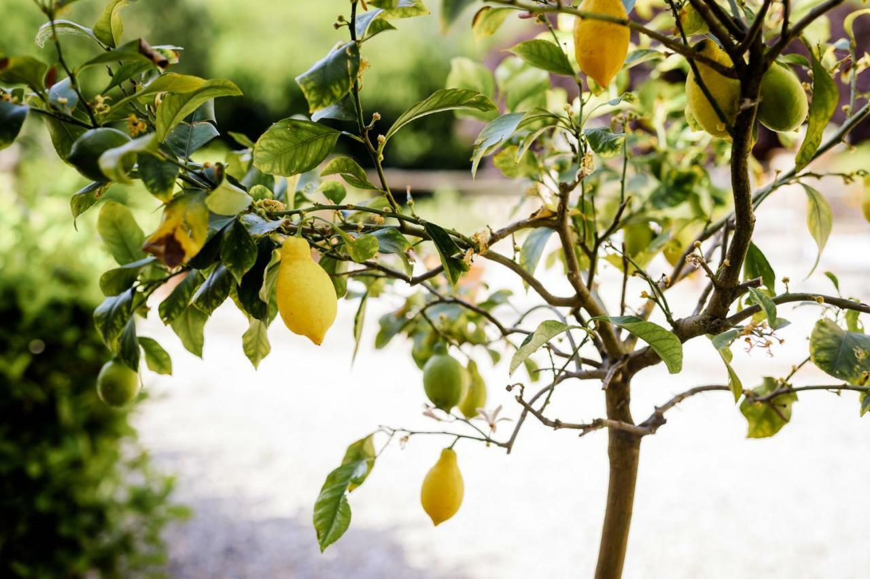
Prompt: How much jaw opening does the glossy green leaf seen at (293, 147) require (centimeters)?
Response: 5 cm

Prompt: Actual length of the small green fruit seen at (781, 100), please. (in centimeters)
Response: 6 cm

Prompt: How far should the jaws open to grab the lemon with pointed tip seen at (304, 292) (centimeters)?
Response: 5 cm

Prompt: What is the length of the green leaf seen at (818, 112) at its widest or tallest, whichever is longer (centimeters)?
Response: 9 cm

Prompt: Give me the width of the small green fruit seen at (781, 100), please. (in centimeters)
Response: 4 cm

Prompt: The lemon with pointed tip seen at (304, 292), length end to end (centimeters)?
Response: 10 cm

